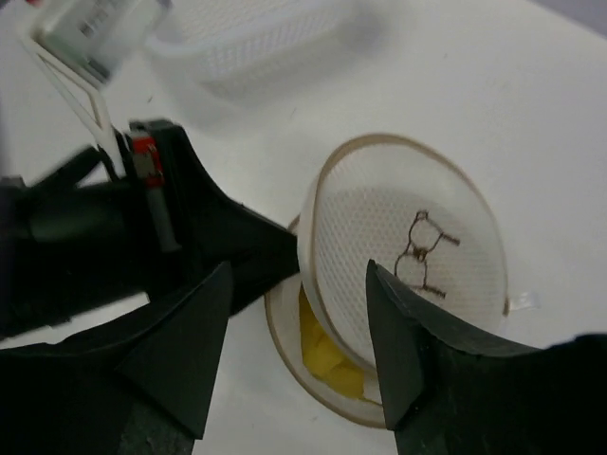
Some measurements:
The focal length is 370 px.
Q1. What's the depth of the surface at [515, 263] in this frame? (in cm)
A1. The surface at [515, 263] sits about 40 cm away.

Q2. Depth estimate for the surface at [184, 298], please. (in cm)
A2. It's about 10 cm away.

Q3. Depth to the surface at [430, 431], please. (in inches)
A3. I'd say 3 in.

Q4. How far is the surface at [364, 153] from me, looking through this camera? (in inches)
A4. Roughly 10 in.

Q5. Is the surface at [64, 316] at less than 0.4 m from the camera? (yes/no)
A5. Yes.

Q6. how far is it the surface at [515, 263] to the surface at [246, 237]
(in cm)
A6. About 33 cm.

